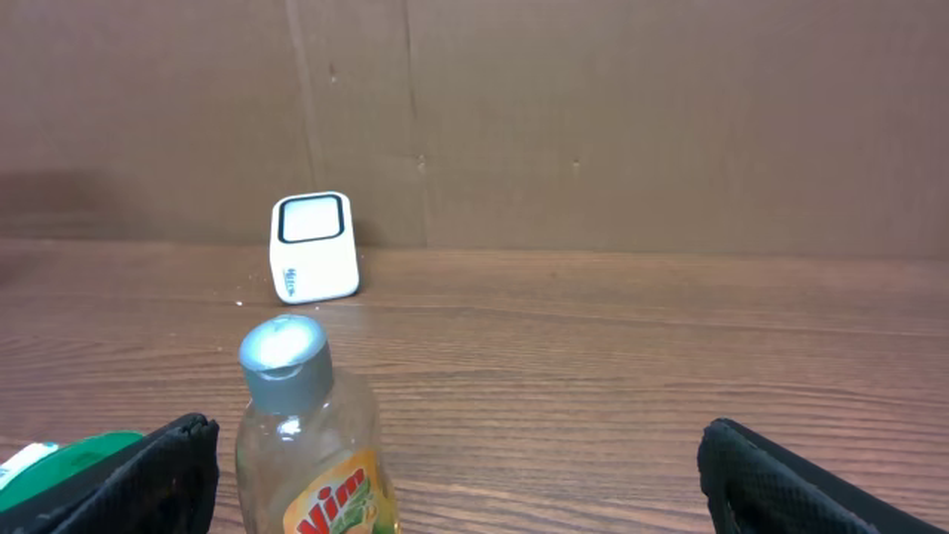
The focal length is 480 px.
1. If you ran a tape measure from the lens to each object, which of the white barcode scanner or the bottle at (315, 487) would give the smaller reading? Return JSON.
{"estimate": "the bottle"}
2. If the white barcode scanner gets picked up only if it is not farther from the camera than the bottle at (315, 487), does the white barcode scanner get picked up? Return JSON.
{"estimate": "no"}
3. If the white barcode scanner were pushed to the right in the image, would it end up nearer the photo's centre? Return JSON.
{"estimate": "yes"}
